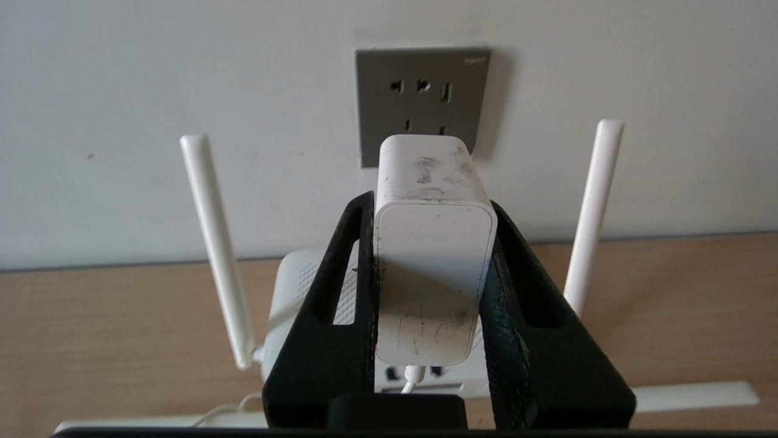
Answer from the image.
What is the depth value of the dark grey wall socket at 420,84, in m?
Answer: 0.258m
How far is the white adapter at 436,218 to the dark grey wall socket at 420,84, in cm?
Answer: 18.9cm
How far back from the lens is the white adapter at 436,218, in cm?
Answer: 9.2cm
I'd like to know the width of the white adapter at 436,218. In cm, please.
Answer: 2.9cm
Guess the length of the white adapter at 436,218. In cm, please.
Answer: 7.0cm
